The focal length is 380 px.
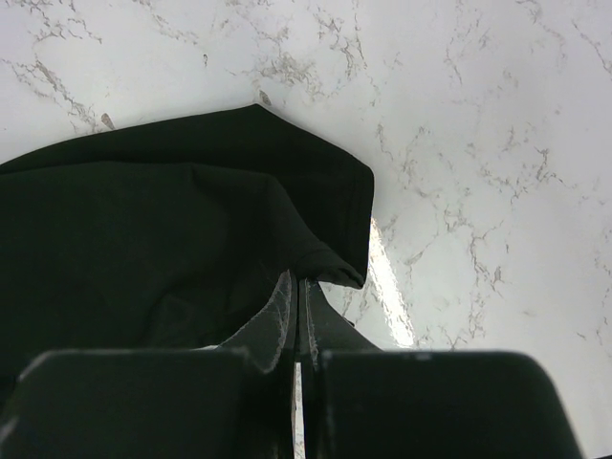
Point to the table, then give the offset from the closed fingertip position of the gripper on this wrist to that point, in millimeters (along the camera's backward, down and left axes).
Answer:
(478,143), offset (-133, -86, -134)

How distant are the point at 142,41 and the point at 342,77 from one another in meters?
0.159

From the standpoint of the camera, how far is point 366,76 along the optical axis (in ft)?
0.923

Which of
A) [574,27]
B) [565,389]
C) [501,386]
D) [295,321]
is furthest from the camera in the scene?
[565,389]

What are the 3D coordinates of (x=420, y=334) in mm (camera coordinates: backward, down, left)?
(-300, 83, -93)

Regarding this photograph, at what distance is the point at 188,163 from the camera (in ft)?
0.951

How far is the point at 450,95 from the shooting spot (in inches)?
11.00

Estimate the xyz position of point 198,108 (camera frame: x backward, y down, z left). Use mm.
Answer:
(-291, -95, 83)

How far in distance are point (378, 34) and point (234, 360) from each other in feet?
0.970

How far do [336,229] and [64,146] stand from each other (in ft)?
0.739

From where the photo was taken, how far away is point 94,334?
31.1cm

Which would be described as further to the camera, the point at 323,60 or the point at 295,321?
the point at 323,60

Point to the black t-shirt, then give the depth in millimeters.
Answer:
[143,239], 298 millimeters

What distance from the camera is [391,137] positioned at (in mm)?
285

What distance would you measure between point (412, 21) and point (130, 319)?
32.3cm

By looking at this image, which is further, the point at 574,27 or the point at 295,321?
the point at 574,27

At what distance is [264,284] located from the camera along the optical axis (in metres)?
0.302

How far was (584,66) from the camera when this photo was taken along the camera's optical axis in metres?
0.272

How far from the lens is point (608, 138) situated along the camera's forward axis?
0.276 metres
